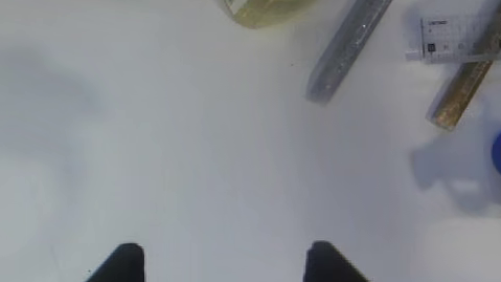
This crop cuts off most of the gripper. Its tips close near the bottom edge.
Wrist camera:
[INFO] camera-to-gold glue pen at [467, 85] distance: 13.4 inches
[INFO] horizontal and vertical end effector correction for the silver glue pen at [368, 14]: 3.6 inches right, then 1.2 inches up
[INFO] L/R offset from the gripper to the gold glue pen at [467, 85]: 6.3 inches right
[INFO] end effector approach offset of the silver glue pen at [368, 14]: 9.2 inches
